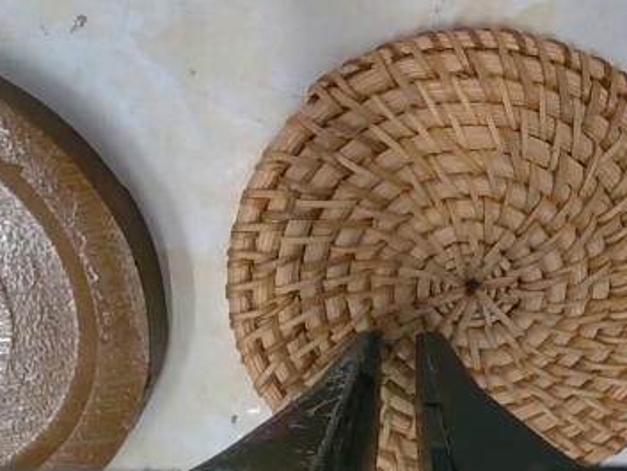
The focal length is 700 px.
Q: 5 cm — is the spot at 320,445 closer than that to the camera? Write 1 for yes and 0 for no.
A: 0
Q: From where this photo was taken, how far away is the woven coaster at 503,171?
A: Roughly 13.5 cm from the viewpoint.
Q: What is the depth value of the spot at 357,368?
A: Depth: 11.9 cm.
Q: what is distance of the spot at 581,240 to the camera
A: About 13.8 cm.
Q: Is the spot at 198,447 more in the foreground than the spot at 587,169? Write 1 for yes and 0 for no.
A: 0
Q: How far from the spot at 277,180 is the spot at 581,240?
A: Around 6.3 cm, point to point.
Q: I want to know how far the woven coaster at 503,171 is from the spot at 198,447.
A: Roughly 9.3 cm in a straight line.
